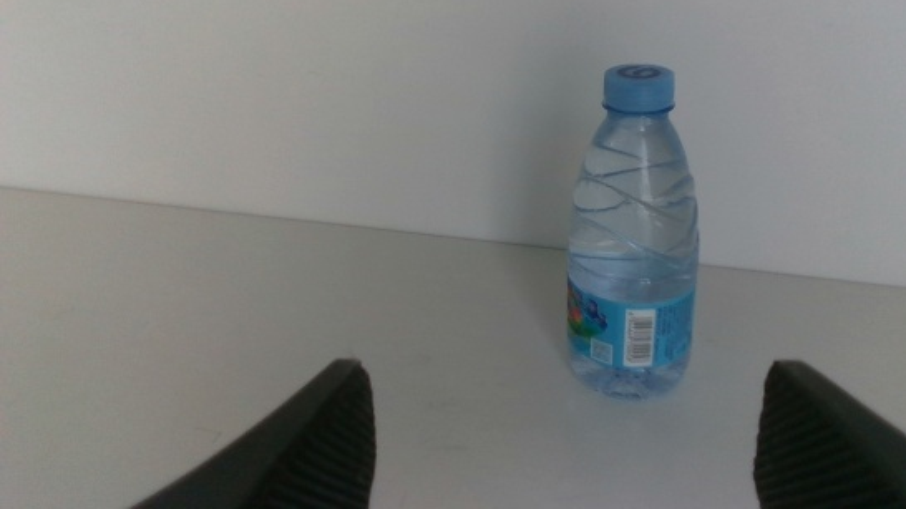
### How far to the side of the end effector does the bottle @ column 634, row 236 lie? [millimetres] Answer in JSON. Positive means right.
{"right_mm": 43}

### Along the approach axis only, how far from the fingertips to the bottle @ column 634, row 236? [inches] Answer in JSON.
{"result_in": 9.0}

